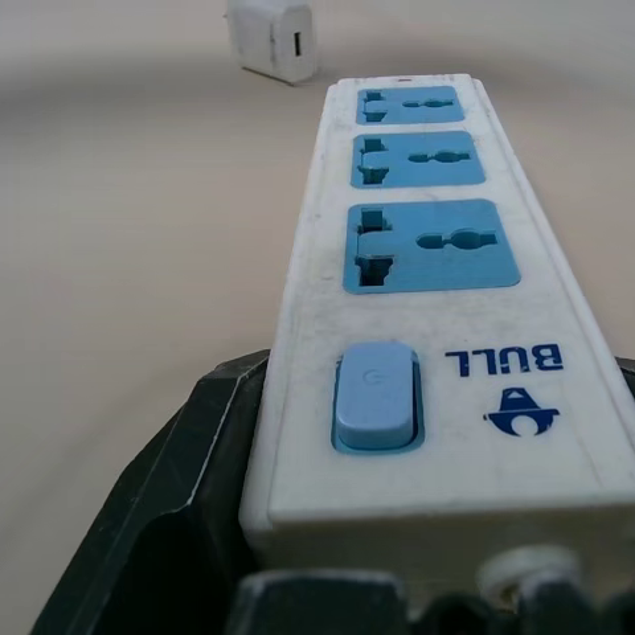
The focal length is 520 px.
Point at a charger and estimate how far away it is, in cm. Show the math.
Location: (274, 40)
Edges: (232, 42), (315, 42)
Size in pixels = 315 - 232 = 83 px
True size ≈ 4.5 cm
Depth = focal length * true size / size in pixels = 520 * 4.5 / 83 = 28.2 cm
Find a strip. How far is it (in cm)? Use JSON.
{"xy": [426, 332], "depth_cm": 8.0}
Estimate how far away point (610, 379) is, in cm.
7.3
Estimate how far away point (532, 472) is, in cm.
6.3
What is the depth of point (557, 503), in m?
0.060
